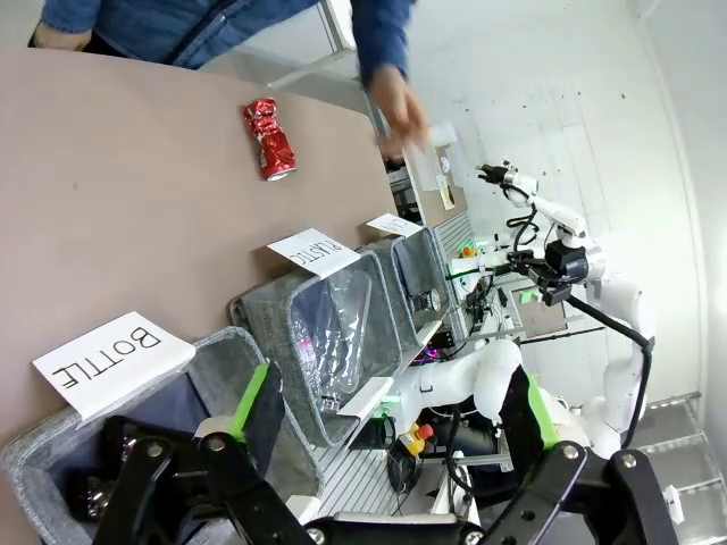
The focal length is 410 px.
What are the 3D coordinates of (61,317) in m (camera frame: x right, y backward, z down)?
(-0.287, -0.318, 0.037)

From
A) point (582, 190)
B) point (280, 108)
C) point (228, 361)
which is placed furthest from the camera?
point (582, 190)

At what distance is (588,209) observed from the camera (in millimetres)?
3048

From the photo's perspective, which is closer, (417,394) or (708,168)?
(417,394)

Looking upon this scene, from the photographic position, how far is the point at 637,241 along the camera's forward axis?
2929 millimetres

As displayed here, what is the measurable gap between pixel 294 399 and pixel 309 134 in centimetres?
52.8

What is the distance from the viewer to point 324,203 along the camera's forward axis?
788 millimetres

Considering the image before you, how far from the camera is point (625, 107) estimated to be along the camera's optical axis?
8.819 ft

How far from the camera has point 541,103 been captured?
117.09 inches

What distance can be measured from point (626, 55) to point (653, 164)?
942mm

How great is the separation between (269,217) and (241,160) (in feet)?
0.330

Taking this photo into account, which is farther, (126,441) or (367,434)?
(367,434)

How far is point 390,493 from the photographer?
105.5 cm

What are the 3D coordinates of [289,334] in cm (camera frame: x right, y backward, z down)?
(-8.6, -47.3, 6.5)

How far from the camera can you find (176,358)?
339 mm

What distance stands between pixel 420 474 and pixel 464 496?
20.9 centimetres

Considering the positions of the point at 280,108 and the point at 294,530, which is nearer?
the point at 294,530

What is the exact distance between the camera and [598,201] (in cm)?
299.7

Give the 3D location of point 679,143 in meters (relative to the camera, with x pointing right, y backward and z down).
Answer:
(2.615, -2.555, -1.115)

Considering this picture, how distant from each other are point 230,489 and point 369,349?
2.220ft

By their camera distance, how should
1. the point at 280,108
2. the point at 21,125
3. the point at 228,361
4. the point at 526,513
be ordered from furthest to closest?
the point at 280,108
the point at 228,361
the point at 21,125
the point at 526,513

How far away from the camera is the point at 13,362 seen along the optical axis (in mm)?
262

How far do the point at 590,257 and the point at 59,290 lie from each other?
0.839 meters
